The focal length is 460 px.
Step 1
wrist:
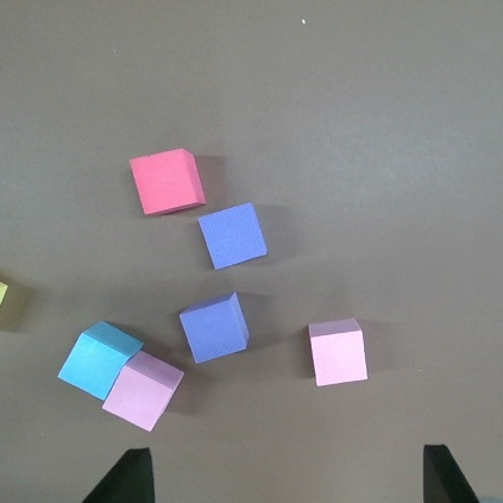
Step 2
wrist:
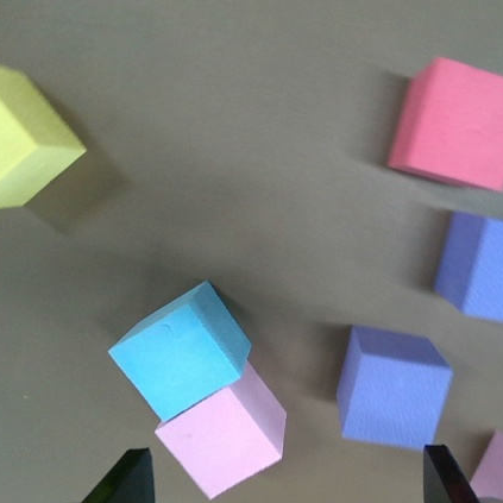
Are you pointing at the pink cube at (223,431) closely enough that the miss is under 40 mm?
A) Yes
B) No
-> B) No
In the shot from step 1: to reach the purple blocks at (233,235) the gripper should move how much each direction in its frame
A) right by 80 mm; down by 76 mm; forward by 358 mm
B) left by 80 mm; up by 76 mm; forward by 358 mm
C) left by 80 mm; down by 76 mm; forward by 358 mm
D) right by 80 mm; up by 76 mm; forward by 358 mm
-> B) left by 80 mm; up by 76 mm; forward by 358 mm
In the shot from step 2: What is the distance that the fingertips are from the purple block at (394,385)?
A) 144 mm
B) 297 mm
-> A) 144 mm
